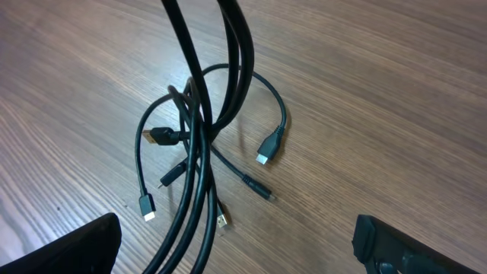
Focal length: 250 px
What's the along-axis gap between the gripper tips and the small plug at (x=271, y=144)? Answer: Approx. 0.201 meters.
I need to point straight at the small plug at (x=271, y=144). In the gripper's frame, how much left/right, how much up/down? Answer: Right 0.036 meters, then down 0.064 meters.
